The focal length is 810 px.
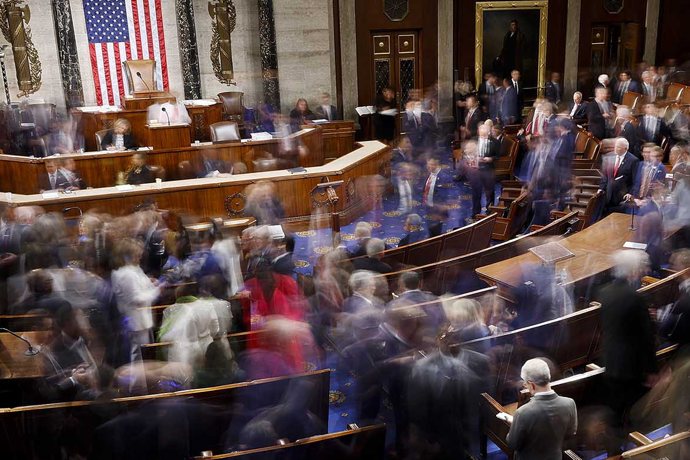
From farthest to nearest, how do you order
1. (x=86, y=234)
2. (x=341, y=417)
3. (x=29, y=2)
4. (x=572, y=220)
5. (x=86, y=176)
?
1. (x=29, y=2)
2. (x=86, y=176)
3. (x=572, y=220)
4. (x=86, y=234)
5. (x=341, y=417)

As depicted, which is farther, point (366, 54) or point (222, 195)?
point (366, 54)

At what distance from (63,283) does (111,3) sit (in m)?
8.45

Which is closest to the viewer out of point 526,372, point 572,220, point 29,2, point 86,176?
point 526,372

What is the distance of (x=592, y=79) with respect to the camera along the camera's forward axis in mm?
16355

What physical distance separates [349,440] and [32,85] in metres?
10.5

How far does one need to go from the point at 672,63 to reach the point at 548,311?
11.9m

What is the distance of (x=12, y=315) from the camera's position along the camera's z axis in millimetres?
6198

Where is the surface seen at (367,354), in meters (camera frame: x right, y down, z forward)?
(0.14, 0.78, 5.05)

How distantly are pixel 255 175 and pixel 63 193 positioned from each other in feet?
7.55

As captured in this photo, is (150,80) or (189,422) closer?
(189,422)

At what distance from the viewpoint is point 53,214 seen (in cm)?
749

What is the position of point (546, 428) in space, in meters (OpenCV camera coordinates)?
(1.03, 1.01, 4.03)

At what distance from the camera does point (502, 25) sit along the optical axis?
15.7 m

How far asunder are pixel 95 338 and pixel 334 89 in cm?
977

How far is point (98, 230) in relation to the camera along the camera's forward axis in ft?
23.2

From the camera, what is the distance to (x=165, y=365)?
5114mm

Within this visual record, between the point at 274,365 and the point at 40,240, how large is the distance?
8.31 ft

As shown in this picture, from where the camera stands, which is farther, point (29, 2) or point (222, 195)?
point (29, 2)

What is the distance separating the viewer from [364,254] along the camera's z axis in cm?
647

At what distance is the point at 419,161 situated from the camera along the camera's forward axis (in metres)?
12.3

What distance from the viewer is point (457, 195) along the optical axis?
39.4ft

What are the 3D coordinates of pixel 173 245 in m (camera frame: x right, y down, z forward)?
(-1.55, 0.15, 7.58)
